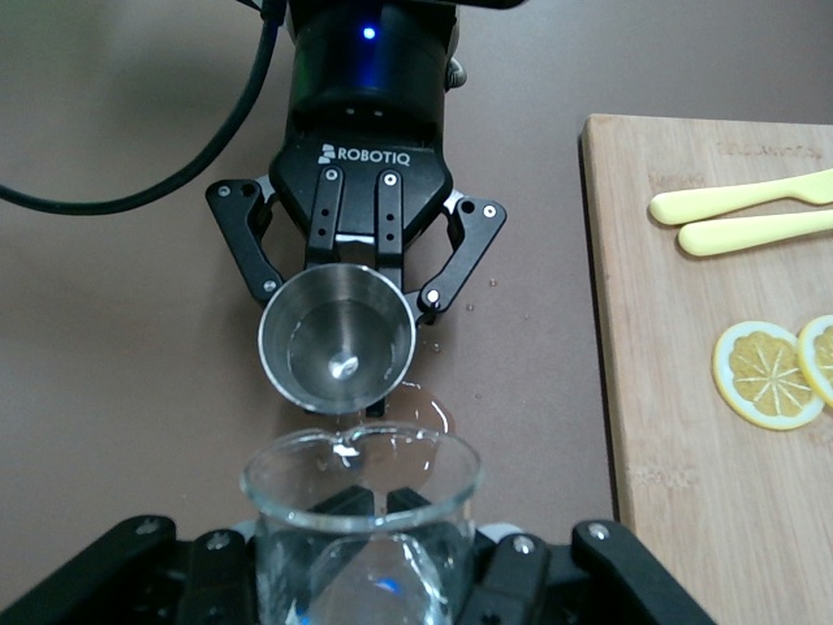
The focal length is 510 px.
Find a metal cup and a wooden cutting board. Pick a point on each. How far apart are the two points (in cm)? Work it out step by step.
Metal cup: pixel (336, 339), depth ~ 15.6 cm
Wooden cutting board: pixel (726, 498), depth ~ 24.2 cm
Offset in the image plane ~ 19.3 cm
Depth offset = 24.2 - 15.6 = 8.6 cm
Total distance = sqrt(offset in the image plane**2 + depth offset**2) = sqrt(19.3**2 + 8.6**2) = 21.1 cm
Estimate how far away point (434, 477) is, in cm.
14.2
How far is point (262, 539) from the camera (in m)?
0.108
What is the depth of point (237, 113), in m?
0.222
